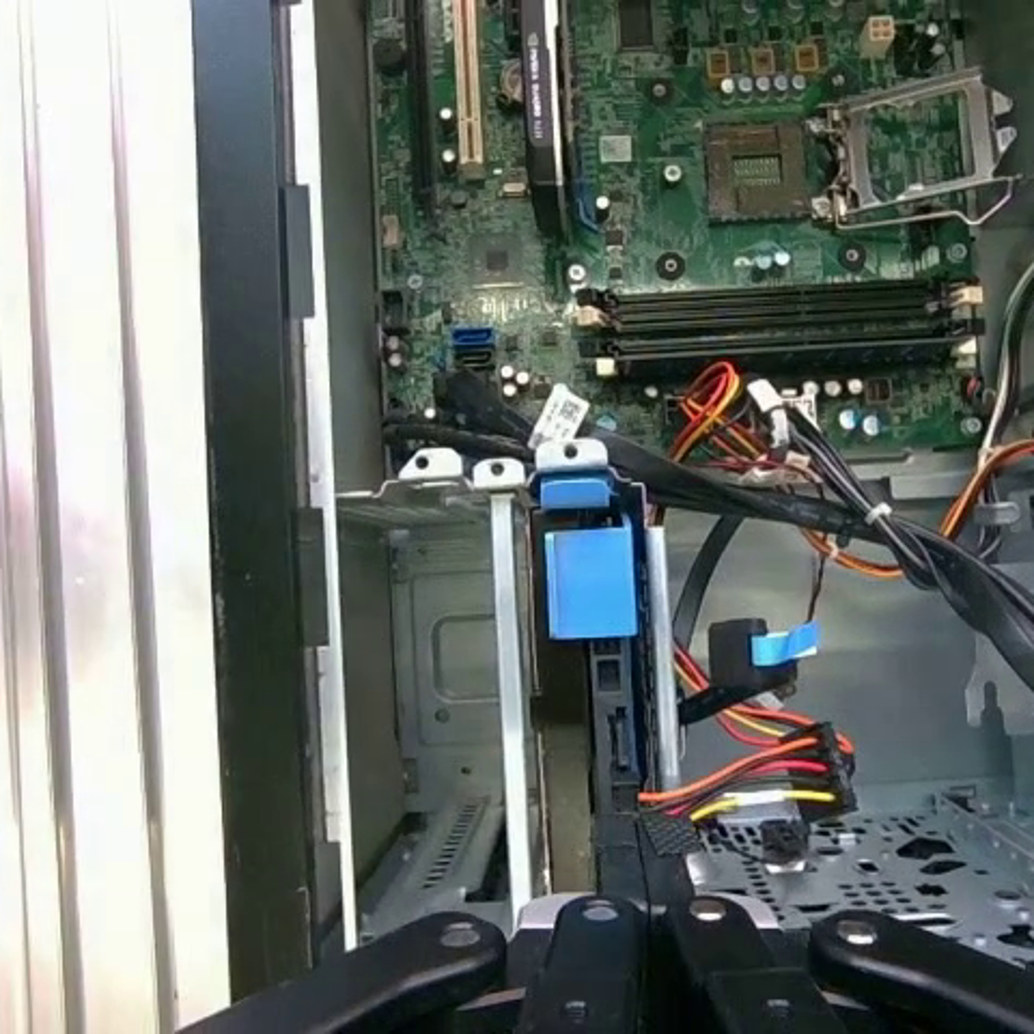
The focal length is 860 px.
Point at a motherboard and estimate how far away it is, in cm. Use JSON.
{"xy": [610, 173], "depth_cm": 35.3}
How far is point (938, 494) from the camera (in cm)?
35.1
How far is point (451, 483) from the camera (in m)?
0.214
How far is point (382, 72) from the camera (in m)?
0.355
